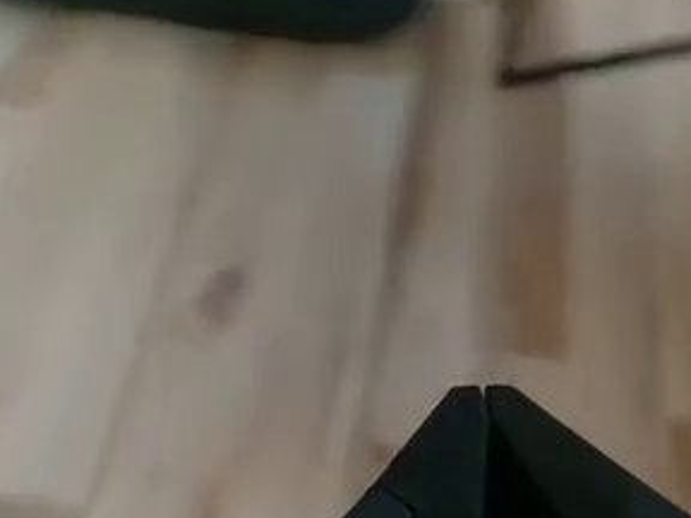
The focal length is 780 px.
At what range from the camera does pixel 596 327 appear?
0.340 metres

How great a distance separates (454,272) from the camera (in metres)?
0.355

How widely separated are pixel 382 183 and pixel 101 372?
15.5 centimetres

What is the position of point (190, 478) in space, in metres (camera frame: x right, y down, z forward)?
(-0.058, 0.084, 0.300)

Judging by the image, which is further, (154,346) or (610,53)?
(610,53)

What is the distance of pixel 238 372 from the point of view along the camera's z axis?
1.066 ft

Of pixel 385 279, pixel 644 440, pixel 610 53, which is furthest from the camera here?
pixel 610 53

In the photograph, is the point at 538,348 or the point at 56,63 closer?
the point at 538,348

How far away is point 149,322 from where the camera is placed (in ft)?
1.107

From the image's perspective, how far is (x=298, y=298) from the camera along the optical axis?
0.346 m

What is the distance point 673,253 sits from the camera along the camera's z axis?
363mm

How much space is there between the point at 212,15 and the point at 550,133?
7.53 inches

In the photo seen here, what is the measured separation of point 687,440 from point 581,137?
0.170 m

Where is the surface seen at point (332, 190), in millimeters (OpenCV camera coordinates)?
(-5, -33, 381)

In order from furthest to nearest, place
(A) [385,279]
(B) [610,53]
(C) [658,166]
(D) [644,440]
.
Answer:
(B) [610,53] > (C) [658,166] > (A) [385,279] > (D) [644,440]

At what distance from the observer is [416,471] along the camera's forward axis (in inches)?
3.01

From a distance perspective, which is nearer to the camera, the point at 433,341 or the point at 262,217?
the point at 433,341

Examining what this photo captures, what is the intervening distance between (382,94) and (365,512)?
0.368 m

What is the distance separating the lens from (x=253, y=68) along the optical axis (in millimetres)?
426

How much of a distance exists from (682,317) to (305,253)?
0.175 meters

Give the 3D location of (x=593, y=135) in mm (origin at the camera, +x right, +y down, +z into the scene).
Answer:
(133, -66, 406)

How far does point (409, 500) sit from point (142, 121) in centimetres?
36.1

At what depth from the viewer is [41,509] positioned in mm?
292
